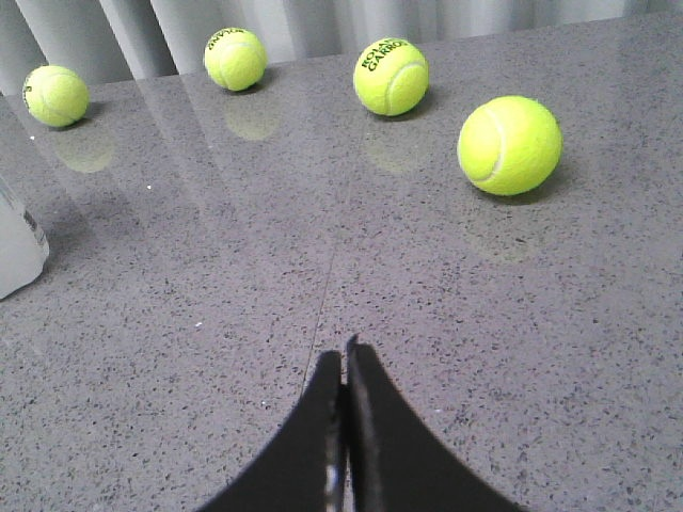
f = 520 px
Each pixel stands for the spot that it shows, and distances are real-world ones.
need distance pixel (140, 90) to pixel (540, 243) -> Roughly 54.1 centimetres in a straight line.
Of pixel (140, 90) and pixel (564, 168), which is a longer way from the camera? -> I'd go with pixel (140, 90).
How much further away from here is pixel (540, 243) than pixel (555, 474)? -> Just about 10.5 centimetres.
